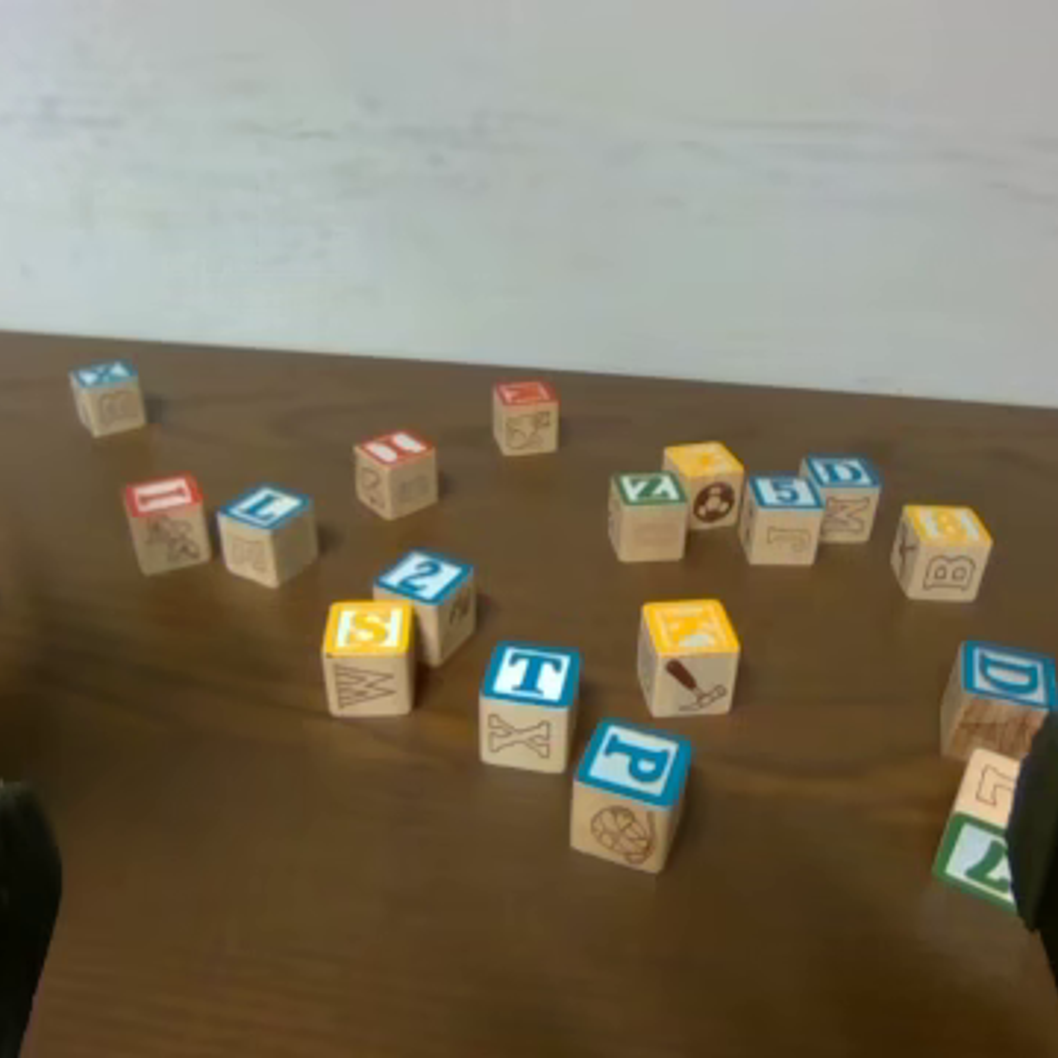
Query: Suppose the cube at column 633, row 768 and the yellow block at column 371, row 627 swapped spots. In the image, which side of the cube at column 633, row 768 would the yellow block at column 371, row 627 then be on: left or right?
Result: right
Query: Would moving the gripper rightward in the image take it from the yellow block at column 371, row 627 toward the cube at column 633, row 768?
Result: yes
